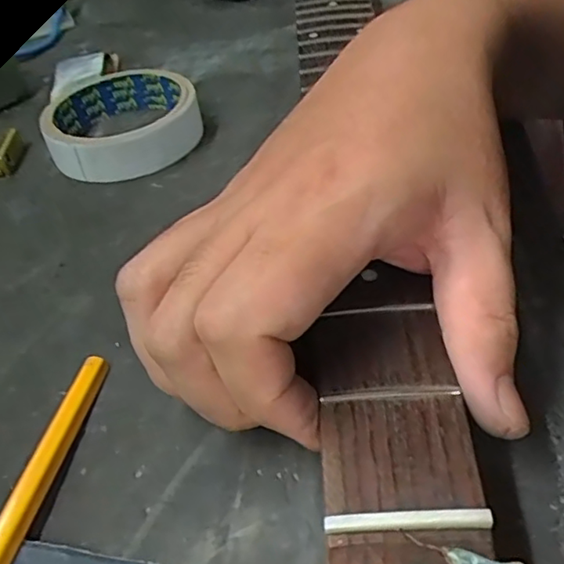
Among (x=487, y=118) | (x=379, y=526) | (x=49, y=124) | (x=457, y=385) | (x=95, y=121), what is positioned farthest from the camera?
(x=95, y=121)

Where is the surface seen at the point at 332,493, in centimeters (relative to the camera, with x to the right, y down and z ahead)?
(1.3, 5.4, 15.3)

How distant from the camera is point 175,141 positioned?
13.05 inches

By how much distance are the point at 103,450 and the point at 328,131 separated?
130 millimetres

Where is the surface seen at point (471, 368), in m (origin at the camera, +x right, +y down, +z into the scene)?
(0.054, 0.025, 0.171)

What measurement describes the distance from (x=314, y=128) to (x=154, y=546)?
0.455 feet

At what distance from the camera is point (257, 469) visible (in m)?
0.19

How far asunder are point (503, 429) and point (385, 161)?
8.3 centimetres

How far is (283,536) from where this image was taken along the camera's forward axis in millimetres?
175

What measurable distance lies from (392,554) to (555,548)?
0.180 feet

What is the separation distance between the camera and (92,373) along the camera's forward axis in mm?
221

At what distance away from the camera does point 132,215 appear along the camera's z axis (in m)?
0.30

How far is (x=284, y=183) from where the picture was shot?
18.0 centimetres

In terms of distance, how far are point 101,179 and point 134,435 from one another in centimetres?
17.2

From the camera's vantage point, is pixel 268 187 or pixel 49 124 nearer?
pixel 268 187

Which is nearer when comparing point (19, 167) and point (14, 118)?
point (19, 167)

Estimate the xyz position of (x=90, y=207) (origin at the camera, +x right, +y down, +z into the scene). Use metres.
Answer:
(-0.101, -0.039, 0.316)

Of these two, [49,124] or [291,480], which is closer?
[291,480]

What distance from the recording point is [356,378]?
0.586ft

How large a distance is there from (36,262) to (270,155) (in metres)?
0.14

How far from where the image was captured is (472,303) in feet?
0.58

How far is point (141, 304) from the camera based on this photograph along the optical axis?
0.18m

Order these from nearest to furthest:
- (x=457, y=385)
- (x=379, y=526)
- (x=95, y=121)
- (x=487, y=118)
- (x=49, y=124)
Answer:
(x=379, y=526) → (x=457, y=385) → (x=487, y=118) → (x=49, y=124) → (x=95, y=121)
